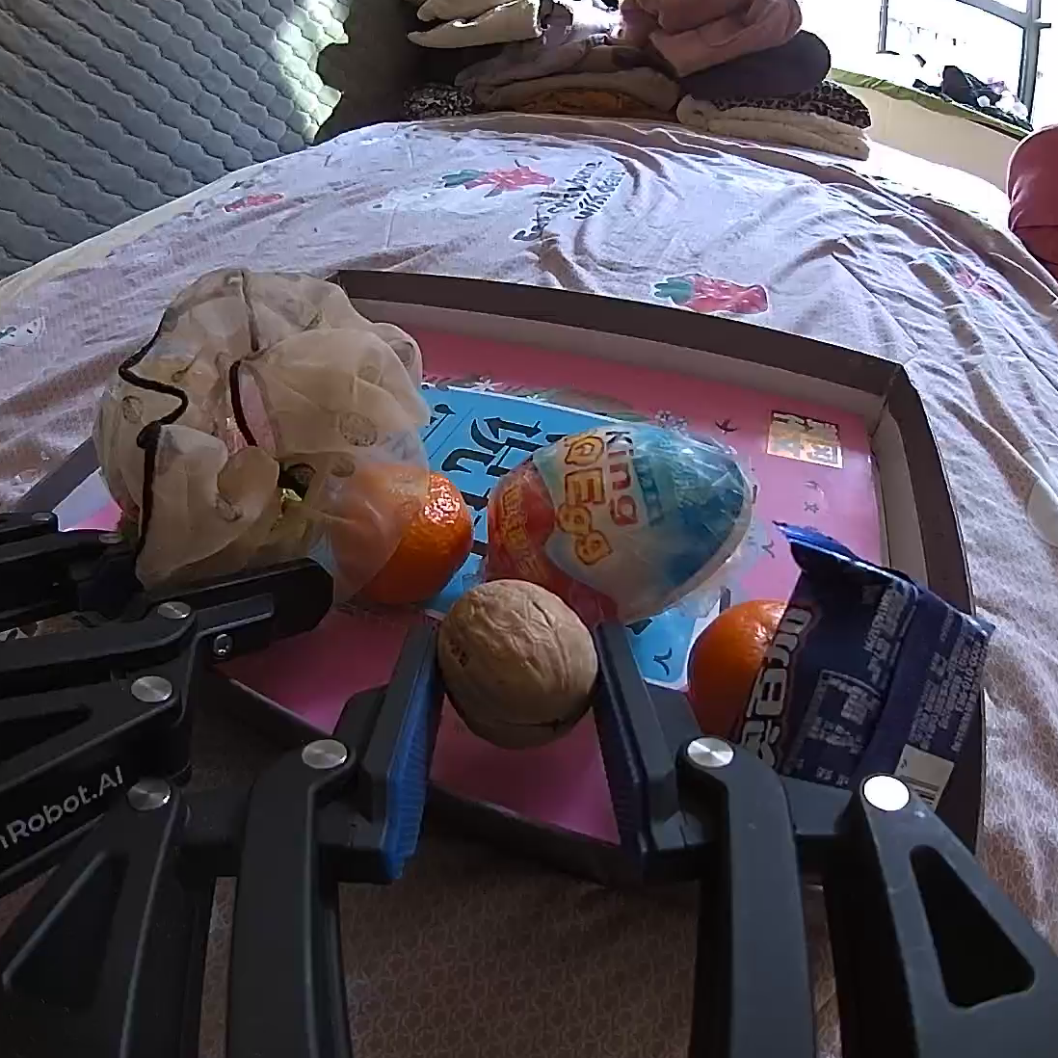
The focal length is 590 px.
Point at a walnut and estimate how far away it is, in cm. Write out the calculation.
Pixel: (517, 663)
Endpoints: (462, 596), (569, 729)
Size in pixels = sqrt((569 - 462)^2 + (729 - 596)^2) = 171 px
True size: about 3.1 cm
Distance = focal length * true size / size in pixels = 590 * 3.1 / 171 = 10.7 cm
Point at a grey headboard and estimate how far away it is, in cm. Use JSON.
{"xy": [92, 75], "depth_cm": 49.7}
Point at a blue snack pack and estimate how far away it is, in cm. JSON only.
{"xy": [862, 682], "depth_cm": 8.3}
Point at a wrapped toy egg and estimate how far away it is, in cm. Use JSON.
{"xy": [621, 518], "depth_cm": 12.8}
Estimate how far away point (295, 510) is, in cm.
13.0
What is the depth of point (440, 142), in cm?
67.2
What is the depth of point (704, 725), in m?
0.125
